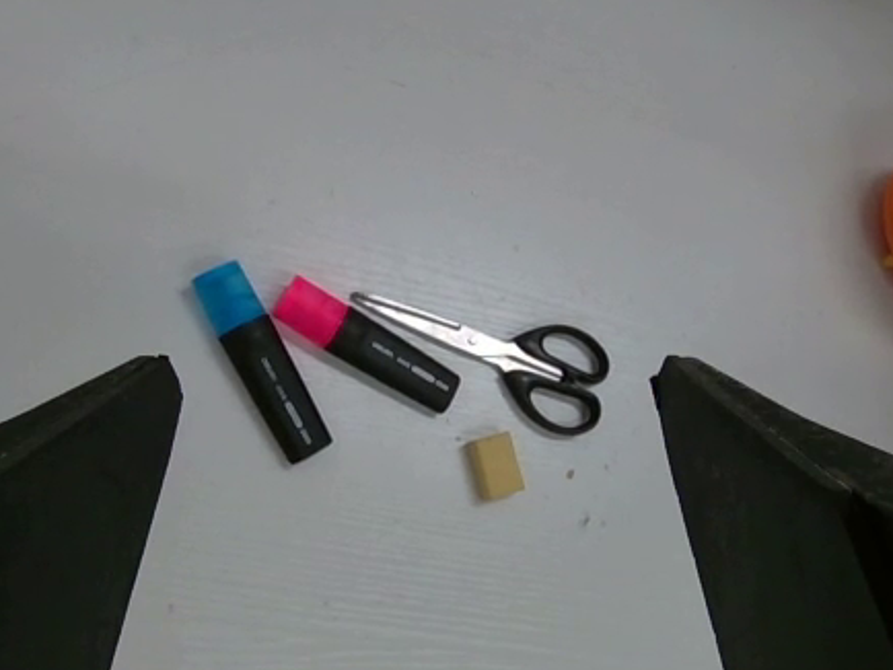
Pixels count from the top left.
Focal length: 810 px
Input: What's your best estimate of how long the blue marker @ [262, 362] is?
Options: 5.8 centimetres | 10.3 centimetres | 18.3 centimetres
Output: 10.3 centimetres
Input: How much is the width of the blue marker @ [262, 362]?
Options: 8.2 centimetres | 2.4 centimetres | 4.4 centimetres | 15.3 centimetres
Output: 2.4 centimetres
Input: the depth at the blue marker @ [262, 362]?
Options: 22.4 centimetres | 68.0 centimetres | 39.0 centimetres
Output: 39.0 centimetres
